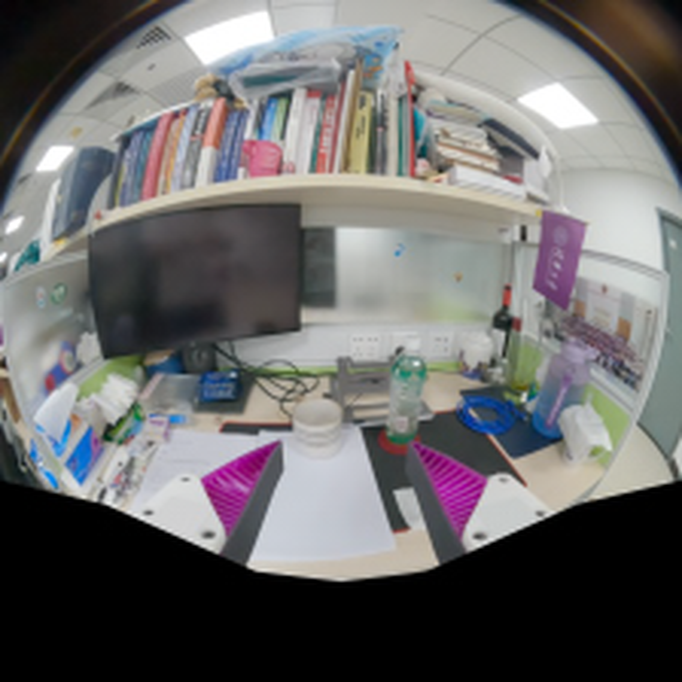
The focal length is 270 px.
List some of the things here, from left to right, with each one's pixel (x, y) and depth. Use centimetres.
- black computer monitor: [165, 281]; 49.7 cm
- white paper sheet: [187, 452]; 43.0 cm
- book: [290, 144]; 39.1 cm
- book: [305, 144]; 40.6 cm
- white paper sheet: [321, 509]; 34.2 cm
- book: [324, 159]; 42.4 cm
- book: [360, 138]; 40.7 cm
- clear green plastic bottle: [409, 372]; 42.0 cm
- black desk mat: [446, 433]; 51.0 cm
- dark wine bottle: [500, 330]; 69.0 cm
- coiled blue cable: [506, 409]; 55.3 cm
- black desk mat: [522, 439]; 45.0 cm

